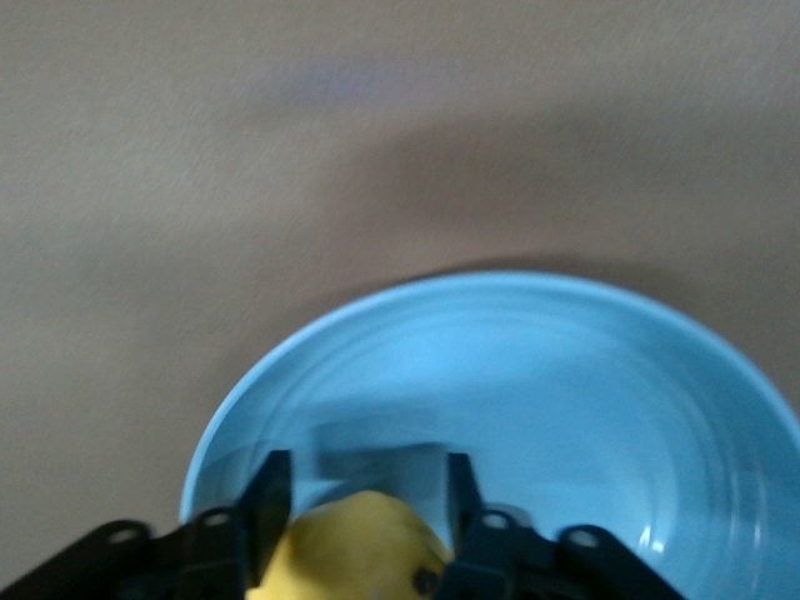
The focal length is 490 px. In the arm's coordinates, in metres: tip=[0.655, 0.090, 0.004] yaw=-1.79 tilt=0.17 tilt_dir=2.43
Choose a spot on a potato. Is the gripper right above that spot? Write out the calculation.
Potato: at (355, 550)
Going straight down, the gripper lands at: (371, 478)
Error right in the image ≈ 0.000 m
Error up in the image ≈ -0.003 m
Image right, in the arm's axes = (cos(yaw), sin(yaw)) = (cos(-1.79), sin(-1.79)) = (-0.217, -0.976)
Image up, in the arm's axes = (-sin(yaw), cos(yaw)) = (0.976, -0.217)
Move = error right * image right + error up * image up = 0.000 * (-0.217, -0.976) + (-0.003) * (0.976, -0.217) = (-0.003, 0.001) m
Target = tip + move = (0.655, 0.090) + (-0.003, 0.001) = (0.652, 0.091) m
Distance to move = sqrt((-0.003)^2 + 0.001^2) = 0.003 m
Lined up (within 0.02 m)? 0.003 < 0.02, so yes
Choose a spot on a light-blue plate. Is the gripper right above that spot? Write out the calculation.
Light-blue plate: at (563, 388)
Going straight down, the gripper lands at: (371, 478)
Error right in the image ≈ 0.062 m
Error up in the image ≈ 0.032 m
Image right, in the arm's axes = (cos(yaw), sin(yaw)) = (cos(-1.79), sin(-1.79)) = (-0.217, -0.976)
Image up, in the arm's axes = (-sin(yaw), cos(yaw)) = (0.976, -0.217)
Move = error right * image right + error up * image up = 0.062 * (-0.217, -0.976) + 0.032 * (0.976, -0.217) = (0.018, -0.067) m
Target = tip + move = (0.655, 0.090) + (0.018, -0.067) = (0.673, 0.023) m
Distance to move = sqrt(0.018^2 + (-0.067)^2) = 0.069 m
Lined up (within 0.02 m)? 0.069 >= 0.02, so no
